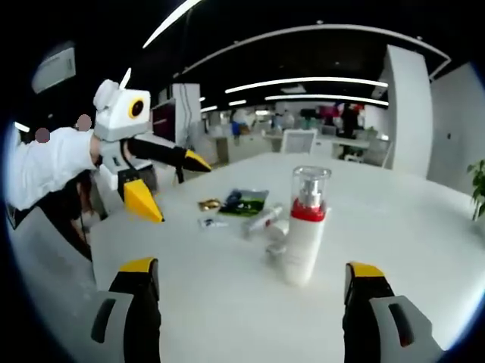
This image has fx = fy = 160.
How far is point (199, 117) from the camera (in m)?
4.31
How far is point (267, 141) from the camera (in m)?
2.72
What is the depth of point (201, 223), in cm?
36.4
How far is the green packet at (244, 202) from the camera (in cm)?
45.2
